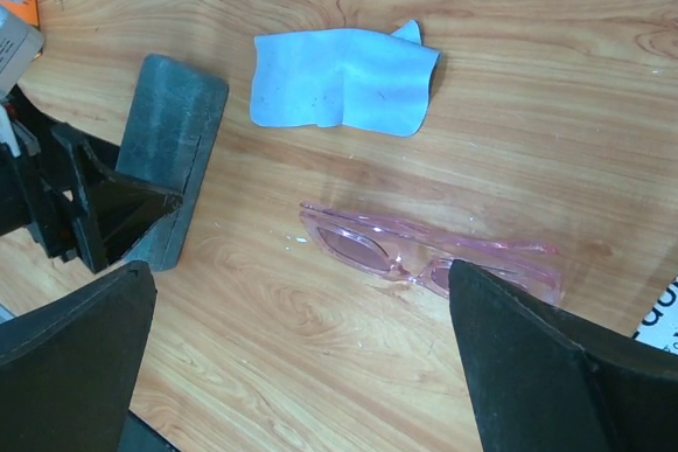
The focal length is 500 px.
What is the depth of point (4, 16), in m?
0.243
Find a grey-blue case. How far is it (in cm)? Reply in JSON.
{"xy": [173, 140], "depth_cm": 36.1}
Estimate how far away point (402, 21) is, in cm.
29.4
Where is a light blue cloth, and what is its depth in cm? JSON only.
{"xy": [342, 76], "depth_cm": 30.3}
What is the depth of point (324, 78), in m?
0.309
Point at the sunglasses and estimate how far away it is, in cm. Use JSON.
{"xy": [430, 257], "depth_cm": 28.1}
